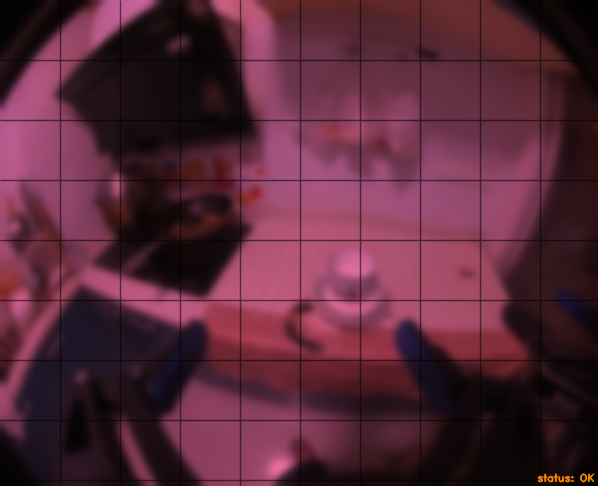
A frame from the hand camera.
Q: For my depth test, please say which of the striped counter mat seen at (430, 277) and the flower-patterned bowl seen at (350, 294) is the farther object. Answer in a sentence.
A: Looking at the striped counter mat seen at (430, 277) and the flower-patterned bowl seen at (350, 294), the one further back is the striped counter mat.
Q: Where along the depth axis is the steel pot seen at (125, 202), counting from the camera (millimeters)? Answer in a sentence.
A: From where the picture was taken, the steel pot seen at (125, 202) is about 686 mm away.
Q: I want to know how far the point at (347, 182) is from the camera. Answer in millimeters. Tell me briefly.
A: The point at (347, 182) is at a depth of 800 mm.
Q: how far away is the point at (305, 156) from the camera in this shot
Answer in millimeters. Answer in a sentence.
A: Relative to the camera, the point at (305, 156) sits at a depth of 764 mm.
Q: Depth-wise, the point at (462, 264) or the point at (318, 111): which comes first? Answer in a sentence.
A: Of the point at (318, 111) and the point at (462, 264), the one nearer the lens is the point at (318, 111).
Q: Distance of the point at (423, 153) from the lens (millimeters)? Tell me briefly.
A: The point at (423, 153) is at a depth of 664 mm.
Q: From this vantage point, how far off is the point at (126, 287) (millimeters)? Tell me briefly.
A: The point at (126, 287) is at a depth of 621 mm.
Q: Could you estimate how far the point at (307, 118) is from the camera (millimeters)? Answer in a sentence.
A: The distance between the lens and the point at (307, 118) is 611 mm.
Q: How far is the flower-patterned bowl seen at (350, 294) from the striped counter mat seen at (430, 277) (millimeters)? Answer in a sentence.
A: The striped counter mat seen at (430, 277) lies at a distance from the flower-patterned bowl seen at (350, 294) of about 333 mm.
